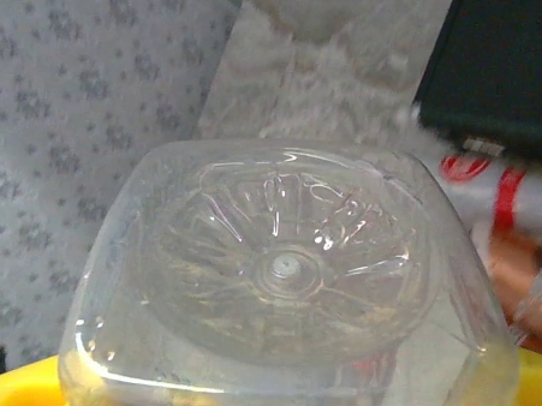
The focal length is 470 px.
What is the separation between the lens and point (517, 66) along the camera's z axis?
1.130 ft

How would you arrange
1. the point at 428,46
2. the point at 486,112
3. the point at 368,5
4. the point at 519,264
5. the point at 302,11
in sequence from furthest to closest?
the point at 302,11 > the point at 368,5 > the point at 428,46 > the point at 486,112 > the point at 519,264

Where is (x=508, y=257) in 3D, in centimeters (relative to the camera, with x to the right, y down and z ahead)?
(16.5, 3.8, 32.3)

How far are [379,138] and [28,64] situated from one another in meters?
0.465

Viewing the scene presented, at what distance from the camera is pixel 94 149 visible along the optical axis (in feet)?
2.283

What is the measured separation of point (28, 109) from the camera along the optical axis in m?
0.625

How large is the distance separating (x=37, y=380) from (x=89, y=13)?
0.675m

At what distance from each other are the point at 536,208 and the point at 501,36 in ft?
0.450

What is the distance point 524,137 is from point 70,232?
61.5 centimetres

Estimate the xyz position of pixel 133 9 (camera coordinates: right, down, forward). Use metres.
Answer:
(-0.203, -0.288, 0.681)

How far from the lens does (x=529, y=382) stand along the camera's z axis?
0.072m

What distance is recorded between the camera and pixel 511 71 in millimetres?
347

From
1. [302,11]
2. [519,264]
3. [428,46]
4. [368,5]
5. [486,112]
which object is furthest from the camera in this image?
[302,11]

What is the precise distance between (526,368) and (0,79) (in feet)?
2.213

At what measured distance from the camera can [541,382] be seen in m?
0.071

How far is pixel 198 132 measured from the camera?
73.6 cm

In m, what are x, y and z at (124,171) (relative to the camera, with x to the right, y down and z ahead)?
(-0.229, -0.050, 0.735)

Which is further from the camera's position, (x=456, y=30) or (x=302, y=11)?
(x=302, y=11)

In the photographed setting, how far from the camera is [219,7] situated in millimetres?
770

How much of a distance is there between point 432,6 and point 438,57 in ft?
0.427

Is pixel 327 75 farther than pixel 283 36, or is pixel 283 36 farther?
pixel 283 36

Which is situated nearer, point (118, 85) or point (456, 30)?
point (456, 30)

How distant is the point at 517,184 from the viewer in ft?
1.145
